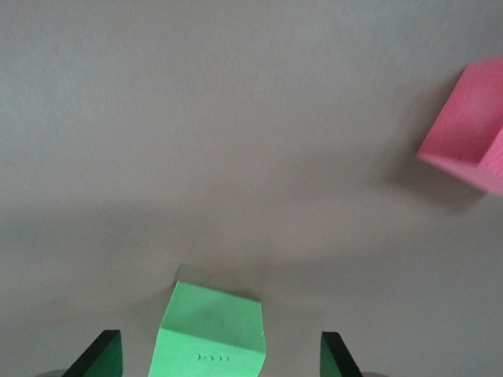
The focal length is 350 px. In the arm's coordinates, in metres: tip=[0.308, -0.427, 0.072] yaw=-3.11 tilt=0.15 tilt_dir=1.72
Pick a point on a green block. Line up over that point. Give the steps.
Green block: pixel (206, 365)
Spot straight below the gripper: (225, 280)
Error right in the image: about -0.010 m
Error up in the image: about -0.026 m
Image right, in the arm's axes = (cos(yaw), sin(yaw)) = (cos(-3.11), sin(-3.11)) = (-1.000, -0.032)
Image up, in the arm's axes = (-sin(yaw), cos(yaw)) = (0.032, -1.000)
Move = error right * image right + error up * image up = -0.010 * (-1.000, -0.032) + (-0.026) * (0.032, -1.000) = (0.009, 0.026) m
New position = tip + move = (0.308, -0.427) + (0.009, 0.026) = (0.317, -0.401) m
Length of the move = sqrt(0.009^2 + 0.026^2) = 0.028 m
Lined up before moving (within 0.02 m)? 0.028 >= 0.02, so no
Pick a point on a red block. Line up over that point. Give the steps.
Red block: pixel (482, 125)
Spot straight below the gripper: (225, 280)
Error right in the image: about 0.134 m
Error up in the image: about 0.102 m
Image right, in the arm's axes = (cos(yaw), sin(yaw)) = (cos(-3.11), sin(-3.11)) = (-1.000, -0.032)
Image up, in the arm's axes = (-sin(yaw), cos(yaw)) = (0.032, -1.000)
Move = error right * image right + error up * image up = 0.134 * (-1.000, -0.032) + 0.102 * (0.032, -1.000) = (-0.131, -0.106) m
New position = tip + move = (0.308, -0.427) + (-0.131, -0.106) = (0.177, -0.533) m
Length of the move = sqrt((-0.131)^2 + (-0.106)^2) = 0.169 m
Lined up before moving (within 0.02 m)? 0.169 >= 0.02, so no
